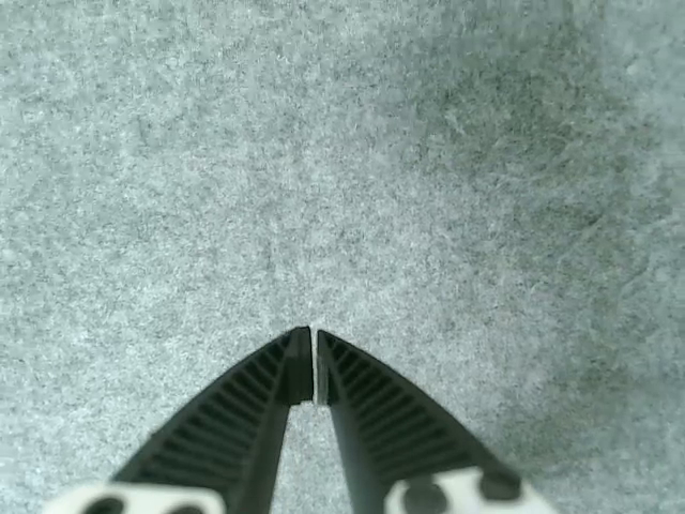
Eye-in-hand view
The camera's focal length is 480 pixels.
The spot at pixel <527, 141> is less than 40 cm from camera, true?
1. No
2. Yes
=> 2. Yes
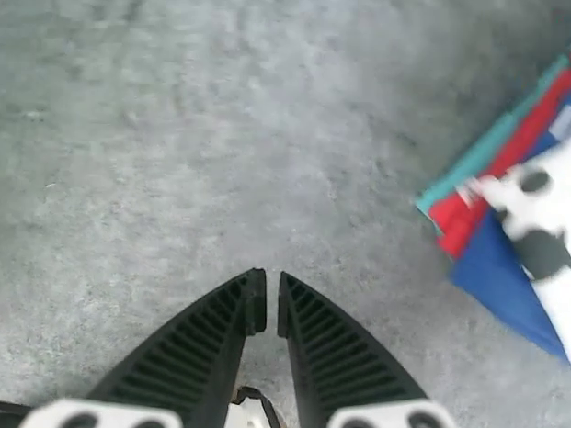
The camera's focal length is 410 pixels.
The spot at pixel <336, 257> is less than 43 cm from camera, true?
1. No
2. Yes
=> 2. Yes
